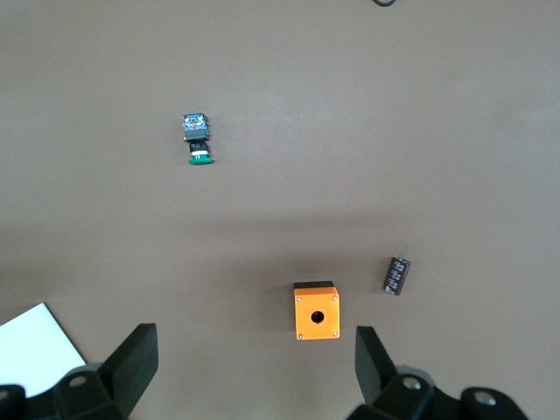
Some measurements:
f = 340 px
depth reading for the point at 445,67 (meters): 0.565
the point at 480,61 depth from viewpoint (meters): 0.564
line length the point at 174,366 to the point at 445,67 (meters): 0.721
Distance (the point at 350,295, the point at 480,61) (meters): 0.461
